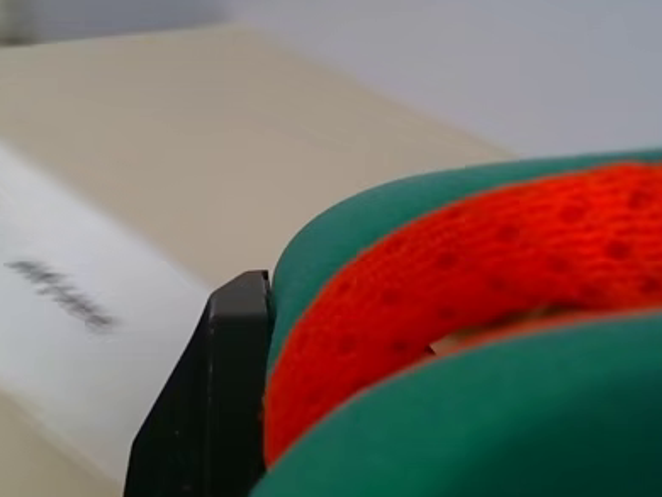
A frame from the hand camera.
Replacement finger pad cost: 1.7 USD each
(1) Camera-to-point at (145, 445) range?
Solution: 7.7 centimetres.
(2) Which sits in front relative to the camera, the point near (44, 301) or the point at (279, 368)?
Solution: The point at (279, 368).
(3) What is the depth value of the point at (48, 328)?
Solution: 31.7 centimetres.
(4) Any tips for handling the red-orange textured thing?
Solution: It looks like knit or mesh fabric, so use a gentle grip and avoid snagging it on hard edges.
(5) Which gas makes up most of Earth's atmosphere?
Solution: Nitrogen makes up most of it, at about 78 percent.
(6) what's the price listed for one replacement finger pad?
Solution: It's listed at 1.7 USD each.
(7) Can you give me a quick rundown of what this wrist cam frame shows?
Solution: Smooth green rounded shapes and a bright red-orange textured material fill the right side up close, with a black angular part beside them. Behind is a blurry beige surface with a white strip carrying some unreadable dark print, and a pale grey area beyond it.
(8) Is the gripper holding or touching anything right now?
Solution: The black part at the lower left looks to be against the green and red-orange item, but I can't tell from this view if it's actually gripped.
